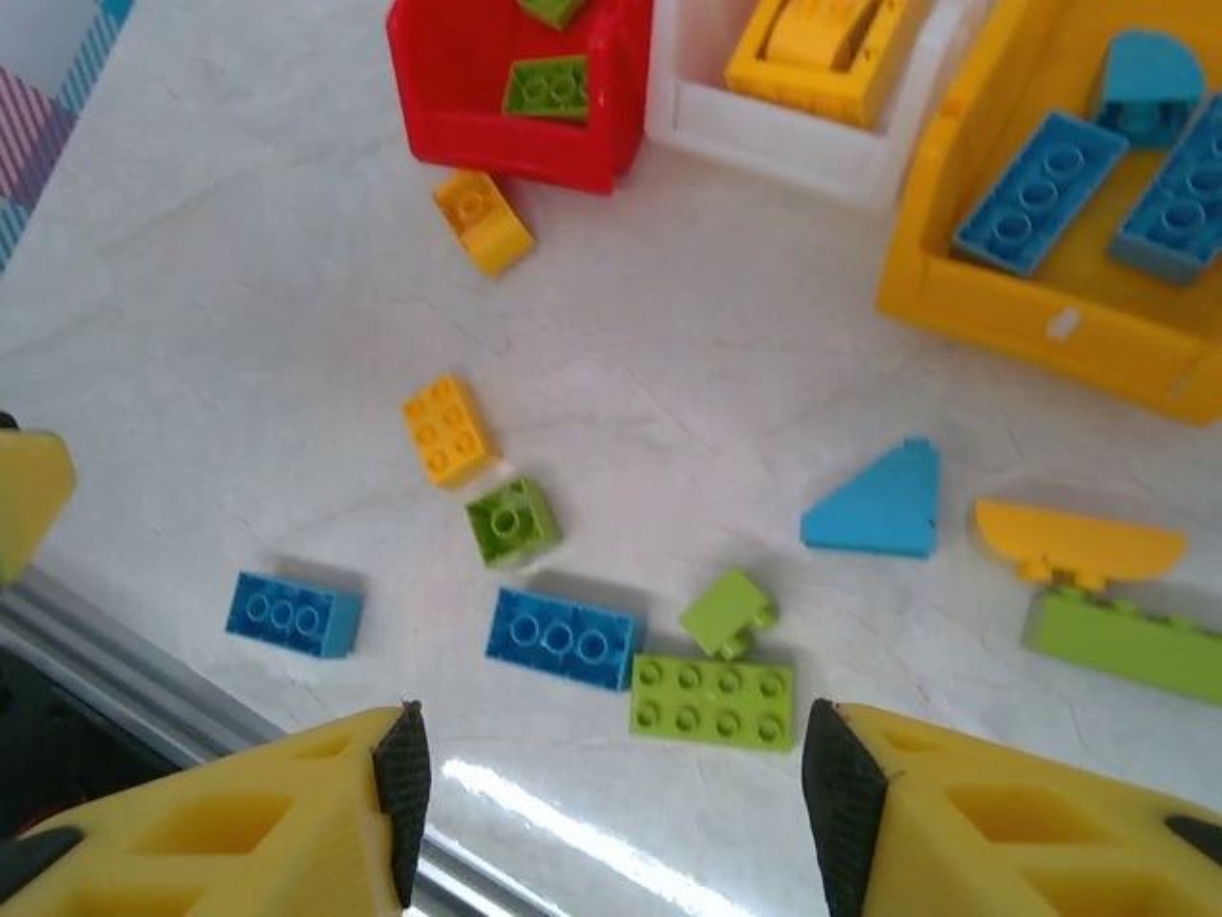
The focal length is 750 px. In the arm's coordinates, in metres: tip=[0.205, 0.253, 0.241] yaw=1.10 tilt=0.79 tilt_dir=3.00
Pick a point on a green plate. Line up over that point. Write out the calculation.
Green plate: at (713, 700)
Spot straight below the gripper: (784, 695)
Gap right in the image ≈ -0.028 m
Gap up in the image ≈ -0.002 m
Image right, in the arm's axes = (cos(yaw), sin(yaw)) = (cos(1.10), sin(1.10)) = (0.454, 0.891)
Image up, in the arm's axes = (-sin(yaw), cos(yaw)) = (-0.891, 0.454)
Move = gap right × image right + gap up × image up = -0.028 × (0.454, 0.891) + (-0.002) × (-0.891, 0.454) = (-0.011, -0.026) m
Target = tip + move = (0.205, 0.253) + (-0.011, -0.026) = (0.194, 0.227) m
Distance to move = √((-0.011)² + (-0.026)²) = 0.028 m
Lined up before the move (within 0.02 m)? 0.028 ≥ 0.02, so no
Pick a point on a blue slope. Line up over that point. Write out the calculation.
Blue slope: at (879, 507)
Spot straight below the gripper: (784, 695)
Gap right in the image ≈ 0.040 m
Gap up in the image ≈ 0.066 m
Image right, in the arm's axes = (cos(yaw), sin(yaw)) = (cos(1.10), sin(1.10)) = (0.454, 0.891)
Image up, in the arm's axes = (-sin(yaw), cos(yaw)) = (-0.891, 0.454)
Move = gap right × image right + gap up × image up = 0.040 × (0.454, 0.891) + 0.066 × (-0.891, 0.454) = (-0.041, 0.066) m
Target = tip + move = (0.205, 0.253) + (-0.041, 0.066) = (0.164, 0.319) m
Distance to move = √((-0.041)² + 0.066²) = 0.078 m
Lined up before the move (within 0.02 m)? 0.078 ≥ 0.02, so no
